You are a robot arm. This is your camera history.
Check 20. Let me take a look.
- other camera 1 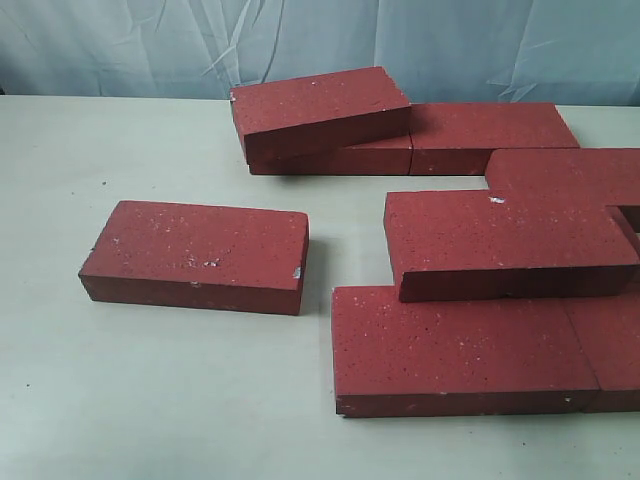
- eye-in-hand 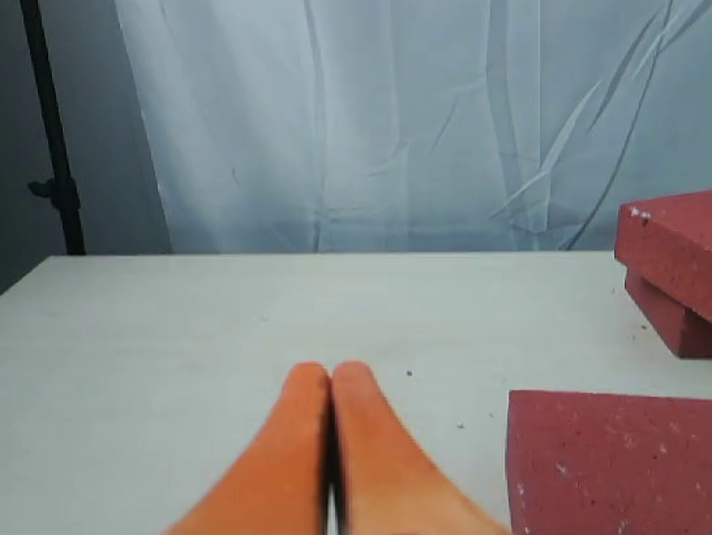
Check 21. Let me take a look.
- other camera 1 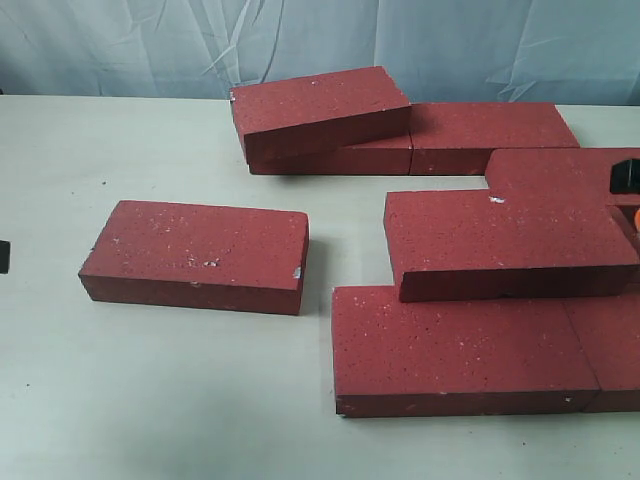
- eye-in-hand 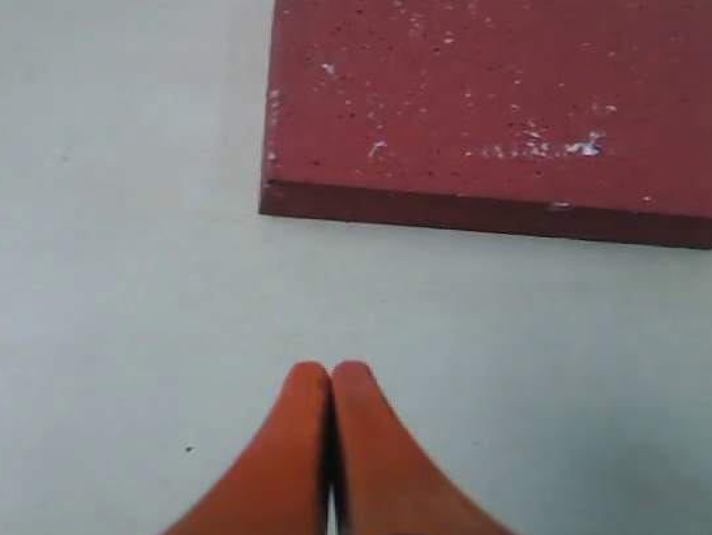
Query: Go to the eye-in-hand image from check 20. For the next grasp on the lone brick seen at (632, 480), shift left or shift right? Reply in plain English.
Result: The answer is right.
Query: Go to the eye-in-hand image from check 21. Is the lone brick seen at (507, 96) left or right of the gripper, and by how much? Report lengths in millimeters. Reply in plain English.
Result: Probably 80 mm right.
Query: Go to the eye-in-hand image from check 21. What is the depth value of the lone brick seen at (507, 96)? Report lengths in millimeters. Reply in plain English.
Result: Roughly 285 mm from the viewpoint.
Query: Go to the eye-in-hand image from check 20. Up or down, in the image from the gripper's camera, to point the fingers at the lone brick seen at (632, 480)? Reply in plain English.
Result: Camera frame says down.
